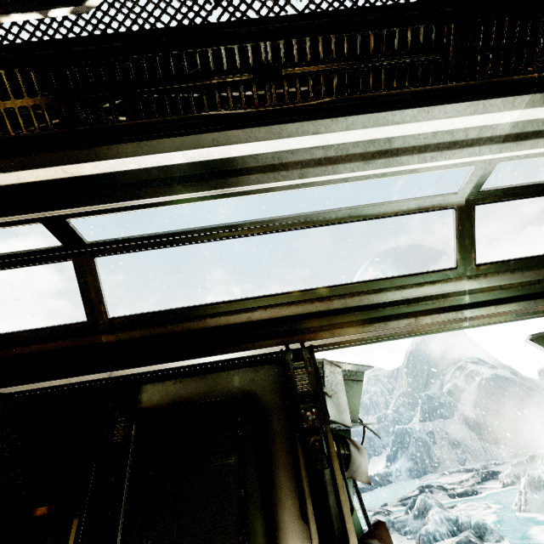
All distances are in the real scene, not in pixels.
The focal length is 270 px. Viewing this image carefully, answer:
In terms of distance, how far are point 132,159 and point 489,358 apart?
254 ft

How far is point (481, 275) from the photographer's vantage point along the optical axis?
272cm

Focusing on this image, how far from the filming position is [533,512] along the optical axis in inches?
461

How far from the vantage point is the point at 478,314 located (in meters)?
2.78

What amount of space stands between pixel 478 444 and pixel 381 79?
157 feet

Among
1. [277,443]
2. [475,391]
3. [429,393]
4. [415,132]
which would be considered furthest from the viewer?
[429,393]

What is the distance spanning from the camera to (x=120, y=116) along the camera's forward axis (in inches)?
68.4

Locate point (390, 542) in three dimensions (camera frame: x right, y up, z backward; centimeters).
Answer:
(103, -236, -237)

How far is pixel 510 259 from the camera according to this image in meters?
2.72

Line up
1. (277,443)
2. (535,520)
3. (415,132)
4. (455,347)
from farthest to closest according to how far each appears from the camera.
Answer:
(455,347)
(535,520)
(277,443)
(415,132)

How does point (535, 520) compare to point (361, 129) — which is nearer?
point (361, 129)

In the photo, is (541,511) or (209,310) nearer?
(209,310)

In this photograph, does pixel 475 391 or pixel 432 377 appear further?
pixel 432 377

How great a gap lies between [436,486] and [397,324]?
2409 centimetres

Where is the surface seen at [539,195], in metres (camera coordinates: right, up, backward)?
(2.59, 0.75, -2.64)

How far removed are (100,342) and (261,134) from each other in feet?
7.71

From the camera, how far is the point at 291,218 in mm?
2486

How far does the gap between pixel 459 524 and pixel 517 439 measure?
3477 centimetres

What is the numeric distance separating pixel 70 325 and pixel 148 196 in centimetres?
149

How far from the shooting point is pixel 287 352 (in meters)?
2.59

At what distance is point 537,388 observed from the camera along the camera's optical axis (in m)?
40.3

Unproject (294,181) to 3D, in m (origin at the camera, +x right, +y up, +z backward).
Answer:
(0.18, 0.72, -2.18)

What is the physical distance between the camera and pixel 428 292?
107 inches
